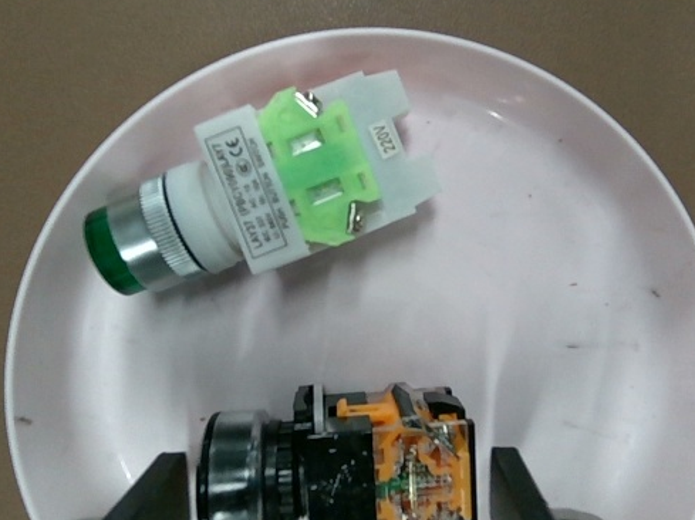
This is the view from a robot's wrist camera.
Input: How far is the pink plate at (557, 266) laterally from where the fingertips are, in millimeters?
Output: Right by 62 millimeters.
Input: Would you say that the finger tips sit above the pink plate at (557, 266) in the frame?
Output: No.
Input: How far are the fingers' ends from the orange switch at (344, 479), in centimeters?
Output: Around 3.6 centimeters.
